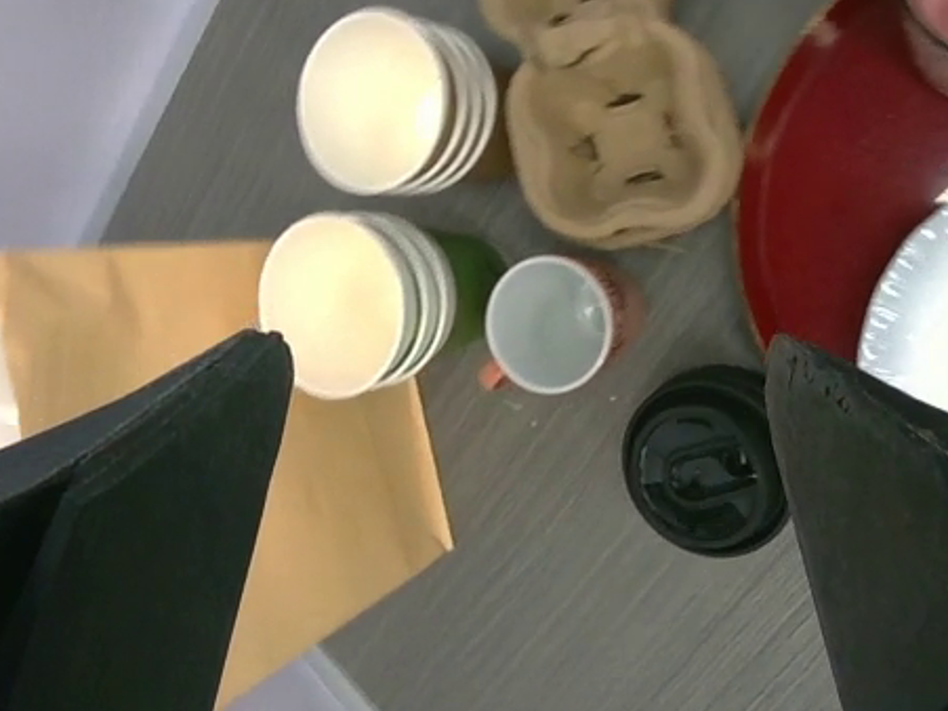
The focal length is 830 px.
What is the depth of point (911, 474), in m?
0.09
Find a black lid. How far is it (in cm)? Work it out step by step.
Location: (698, 461)
Endpoints: (685, 374), (717, 556)
Apparent size = √((717 − 685)² + (556 − 374)²) = 185 px
Physical size ≈ 8.9 cm
Distance = focal length × physical size / apparent size = 830 × 8.9 / 185 = 39.9 cm
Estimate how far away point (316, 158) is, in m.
0.41
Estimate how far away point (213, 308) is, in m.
0.41
